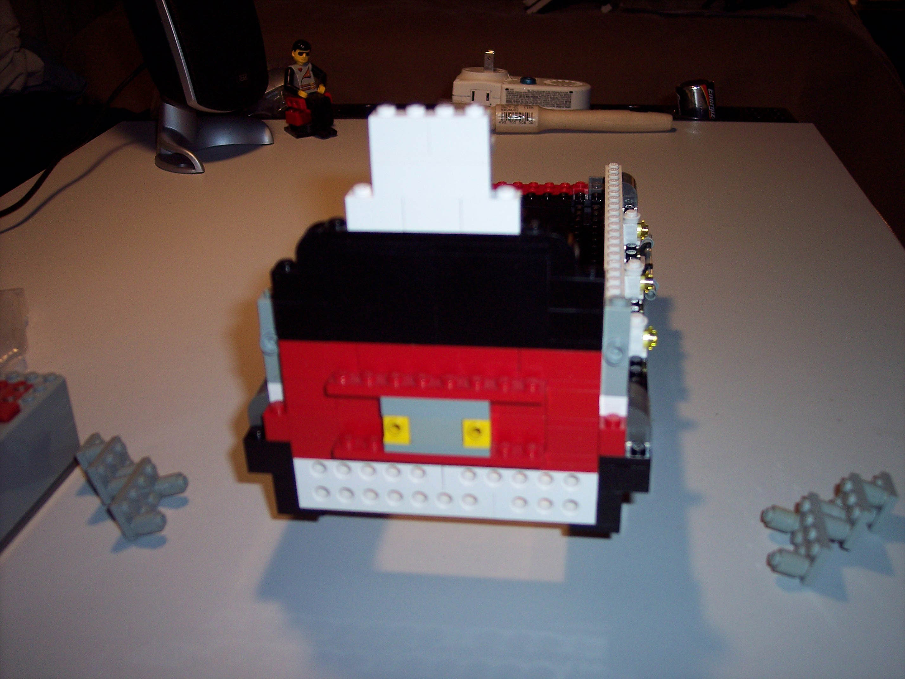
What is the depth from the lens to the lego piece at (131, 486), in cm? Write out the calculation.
Edge pixels: (88, 437), (183, 492)
Actual size parallel to the image plane ≈ 4.0 cm
Apparent size = sqrt((183 - 88)^2 + (492 - 437)^2) = 110 px
Focal length ≈ 1020 px
Distance from the camera = focal length * actual size / apparent size = 1020 * 4.0 / 110 = 37.1 cm
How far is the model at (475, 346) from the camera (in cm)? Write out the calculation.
Edge pixels: (450, 105), (450, 518)
Actual size parallel to the image plane ≈ 16.6 cm
Apparent size = 518 - 105 = 413 px
Distance from the camera = focal length * actual size / apparent size = 1020 * 16.6 / 413 = 41.0 cm
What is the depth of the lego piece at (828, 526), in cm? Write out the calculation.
Edge pixels: (767, 555), (896, 501)
Actual size parallel to the image plane ≈ 4.6 cm
Apparent size = sqrt((896 - 767)^2 + (555 - 501)^2) = 140 px
Distance from the camera = focal length * actual size / apparent size = 1020 * 4.6 / 140 = 33.5 cm
